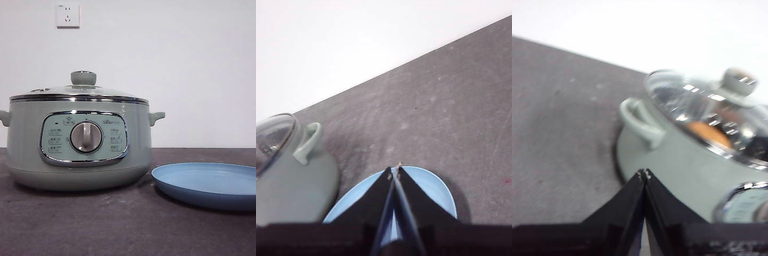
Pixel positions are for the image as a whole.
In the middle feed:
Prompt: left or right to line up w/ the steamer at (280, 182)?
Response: I'd say left.

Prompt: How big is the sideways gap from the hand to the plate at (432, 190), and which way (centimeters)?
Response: Best guess: 5.1 centimeters right.

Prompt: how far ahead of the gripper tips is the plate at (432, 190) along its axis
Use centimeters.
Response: About 16.9 centimeters, forward only.

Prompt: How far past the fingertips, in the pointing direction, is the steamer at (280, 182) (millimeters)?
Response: 174 millimeters ahead.

